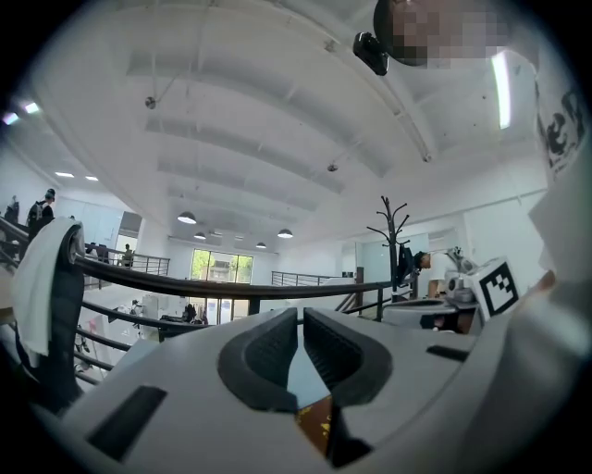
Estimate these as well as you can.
- Depth reading at pixel column 191, row 179?
- From the viewpoint of this photo, pixel column 191, row 179 is 352 cm away.
- Give me the depth of pixel column 281, row 199.
- Measured from the camera, pixel column 281, row 199 is 460 cm away.
- Compare the depth of pixel column 280, row 226 and pixel column 385, row 146; which is closer to the camera?
- The nearer to the camera, of pixel column 280, row 226 and pixel column 385, row 146, is pixel column 385, row 146.
